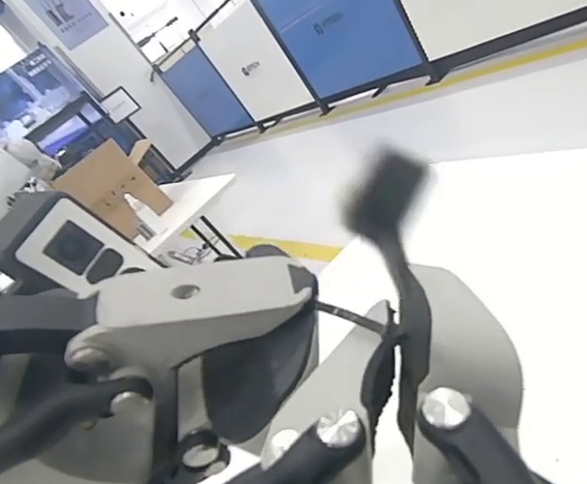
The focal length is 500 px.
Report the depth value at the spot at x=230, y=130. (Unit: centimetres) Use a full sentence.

The depth of the spot at x=230, y=130 is 536.7 cm.

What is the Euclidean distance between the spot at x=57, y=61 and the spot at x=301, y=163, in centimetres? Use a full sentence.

Taking depth into account, the spot at x=57, y=61 and the spot at x=301, y=163 are 306.3 cm apart.

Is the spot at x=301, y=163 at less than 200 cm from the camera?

no

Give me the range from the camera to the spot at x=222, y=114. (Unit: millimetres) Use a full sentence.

The spot at x=222, y=114 lies at roughly 5245 mm from the camera.

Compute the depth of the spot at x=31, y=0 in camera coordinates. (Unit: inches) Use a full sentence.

From the lens, the spot at x=31, y=0 is about 201.6 in away.

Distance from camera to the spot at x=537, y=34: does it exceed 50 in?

yes

